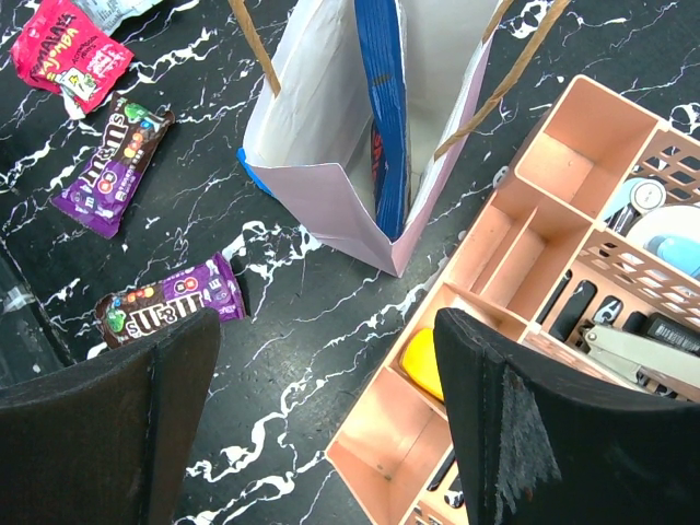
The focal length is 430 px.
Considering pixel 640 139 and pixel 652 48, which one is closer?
pixel 640 139

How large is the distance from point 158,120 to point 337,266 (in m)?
0.211

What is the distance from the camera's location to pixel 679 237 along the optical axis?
314 mm

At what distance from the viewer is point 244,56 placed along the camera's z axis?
1.326ft

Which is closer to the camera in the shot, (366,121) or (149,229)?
(366,121)

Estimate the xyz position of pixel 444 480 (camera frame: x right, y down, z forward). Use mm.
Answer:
(77, 176, 352)

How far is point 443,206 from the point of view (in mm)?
376

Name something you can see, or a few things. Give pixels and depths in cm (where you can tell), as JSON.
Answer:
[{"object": "bag", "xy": [339, 213]}, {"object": "pouch", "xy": [385, 97], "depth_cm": 20.9}]

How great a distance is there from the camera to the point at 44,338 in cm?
39.7

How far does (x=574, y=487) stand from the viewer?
6.7 cm

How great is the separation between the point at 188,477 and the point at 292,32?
1.183ft

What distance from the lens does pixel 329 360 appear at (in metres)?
0.372

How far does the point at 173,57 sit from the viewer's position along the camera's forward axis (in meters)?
0.410

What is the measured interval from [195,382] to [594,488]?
102 mm

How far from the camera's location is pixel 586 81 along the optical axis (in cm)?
28.6

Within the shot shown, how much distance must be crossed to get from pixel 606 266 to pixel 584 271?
0.024 meters

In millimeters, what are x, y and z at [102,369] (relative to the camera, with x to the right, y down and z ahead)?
(-51, 21, 87)

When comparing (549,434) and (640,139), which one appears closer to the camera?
(549,434)
